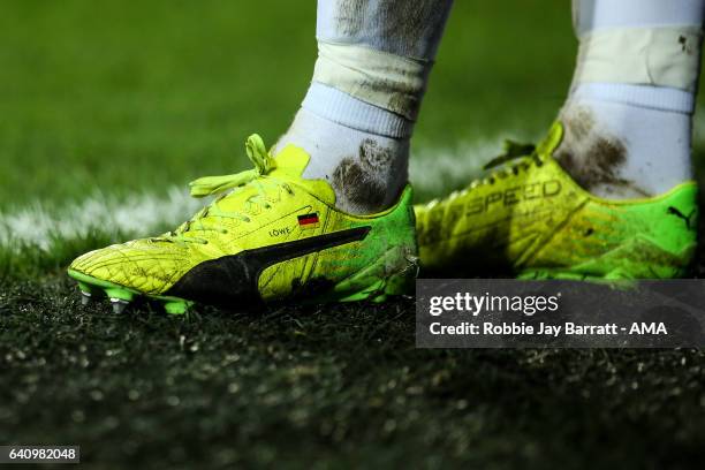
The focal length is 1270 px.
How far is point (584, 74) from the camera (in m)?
1.162
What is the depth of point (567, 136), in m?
1.150
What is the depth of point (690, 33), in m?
1.121
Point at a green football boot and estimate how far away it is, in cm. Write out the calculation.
Pixel: (262, 245)
Opposite edges: (68, 270), (414, 228)
Size in pixels = √((414 - 68)² + (270 - 228)²) = 349 px
True size ≈ 28.0 cm
Distance from the camera = focal length · true size / size in pixels = 1270 · 28.0 / 349 = 101.9 cm
